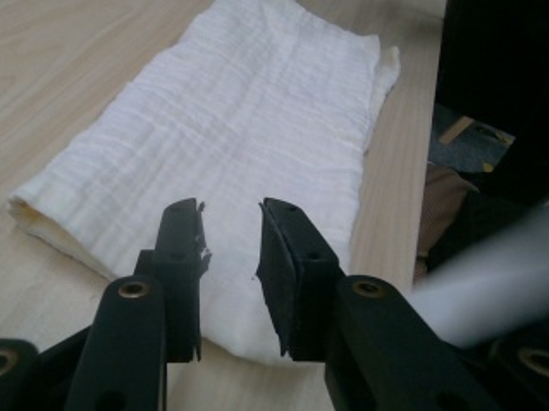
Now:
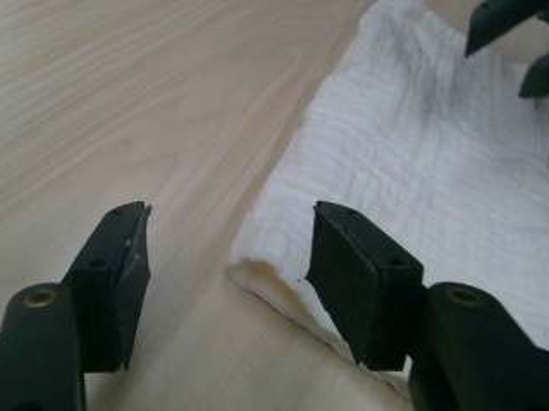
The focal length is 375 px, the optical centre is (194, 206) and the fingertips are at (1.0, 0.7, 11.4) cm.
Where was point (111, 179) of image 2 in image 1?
out of view
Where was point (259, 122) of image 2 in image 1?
[92, 53]
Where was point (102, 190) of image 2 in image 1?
out of view
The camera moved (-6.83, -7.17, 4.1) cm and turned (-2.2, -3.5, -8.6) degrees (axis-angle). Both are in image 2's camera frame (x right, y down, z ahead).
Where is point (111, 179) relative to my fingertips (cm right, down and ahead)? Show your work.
Same point in image 1: out of view, so can't triangulate
Depth ≈ 15.8 cm
Right of the camera = (x - centre x) × depth / focal length = (111 - 194) × 15.8 / 375 = -3.5 cm
Down from the camera = (y - centre y) × depth / focal length = (179 - 206) × 15.8 / 375 = -1.1 cm
From the fingertips = (right, down, depth) - fingertips = (-3.5, -1.1, 15.8) - (1.0, 0.7, 11.4) = (-4.5, -1.8, 4.4) cm
Is that point where the fingertips would close? no
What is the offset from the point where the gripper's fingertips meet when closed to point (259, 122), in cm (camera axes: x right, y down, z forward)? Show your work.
Same point in image 1: (92, 53)
Lens distortion: small
With the camera's turn undone = (92, 53) rotated by (2.2, 3.5, 8.6) degrees = (140, 26)
Shift in x = 140 - 259 = -119 px
Pixels from centre = 140 - 194 = -54 px
Depth = (focal length × move right - pixels from centre × move ahead) / shift = (375 × (-6.83) - (-54) × 4.1) / (-119) = (-2561.25 - (-221.4)) / (-119) = -2339.85 / (-119) = 19.7 cm
Right of the camera = (x - centre x) × depth / focal length = (259 - 194) × 19.7 / 375 = 3.4 cm
Down from the camera = (y - centre y) × depth / focal length = (122 - 206) × 19.7 / 375 = -4.4 cm
From the fingertips = (right, down, depth) - fingertips = (3.4, -4.4, 19.7) - (1.0, 0.7, 11.4) = (2.4, -5.1, 8.3) cm
Is that point where the fingertips would close? no
